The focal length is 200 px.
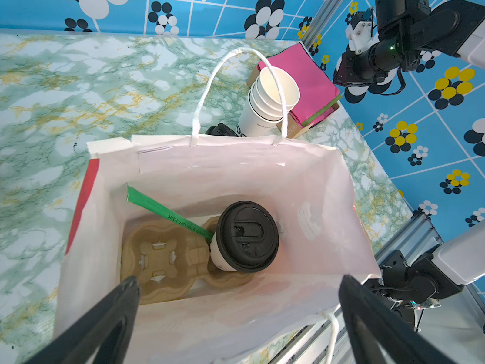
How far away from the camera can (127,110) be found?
406 millimetres

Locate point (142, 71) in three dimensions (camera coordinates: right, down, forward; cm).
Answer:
(-23.2, -24.2, 45.1)

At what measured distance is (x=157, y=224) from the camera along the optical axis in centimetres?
31.7

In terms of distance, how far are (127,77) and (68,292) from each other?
1.493 ft

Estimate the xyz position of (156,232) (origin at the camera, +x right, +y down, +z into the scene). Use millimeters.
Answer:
(-134, 72, 321)

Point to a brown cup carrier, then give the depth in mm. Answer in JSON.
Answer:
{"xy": [160, 255], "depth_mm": 340}

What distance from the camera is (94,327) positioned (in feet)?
0.225

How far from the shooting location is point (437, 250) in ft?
1.227

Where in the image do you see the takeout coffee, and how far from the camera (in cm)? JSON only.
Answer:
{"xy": [244, 236], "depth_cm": 26.2}

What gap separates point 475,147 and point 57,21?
3.457ft

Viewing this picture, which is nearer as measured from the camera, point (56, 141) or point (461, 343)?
point (56, 141)

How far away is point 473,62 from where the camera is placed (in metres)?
0.289

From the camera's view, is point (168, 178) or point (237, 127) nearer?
point (168, 178)

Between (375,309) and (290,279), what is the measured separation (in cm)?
19.3

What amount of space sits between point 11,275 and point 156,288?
0.613 ft

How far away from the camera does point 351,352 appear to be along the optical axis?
0.420 m

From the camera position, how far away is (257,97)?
0.372 m

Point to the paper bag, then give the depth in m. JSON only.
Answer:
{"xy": [218, 170], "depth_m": 0.209}

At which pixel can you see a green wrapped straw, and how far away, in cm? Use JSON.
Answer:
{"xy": [166, 214], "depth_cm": 23.6}

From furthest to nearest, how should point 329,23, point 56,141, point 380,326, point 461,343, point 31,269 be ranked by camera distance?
point 329,23, point 461,343, point 56,141, point 31,269, point 380,326

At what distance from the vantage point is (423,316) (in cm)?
52.8
